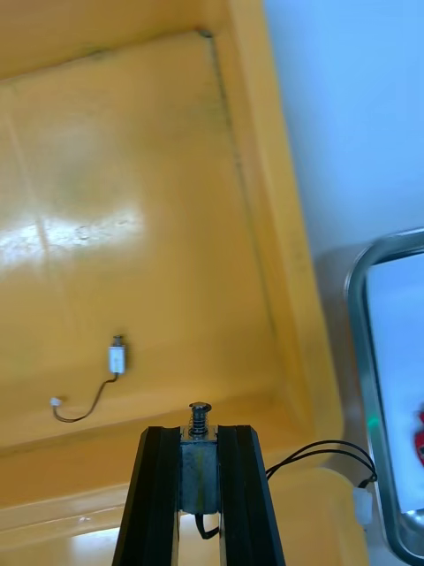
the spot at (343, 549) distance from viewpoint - 21.8 cm
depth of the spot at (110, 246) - 25.6 cm
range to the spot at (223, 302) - 26.2 cm
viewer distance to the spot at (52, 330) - 26.6 cm
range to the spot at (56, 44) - 22.2 cm
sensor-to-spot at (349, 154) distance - 24.7 cm
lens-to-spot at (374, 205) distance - 25.2 cm
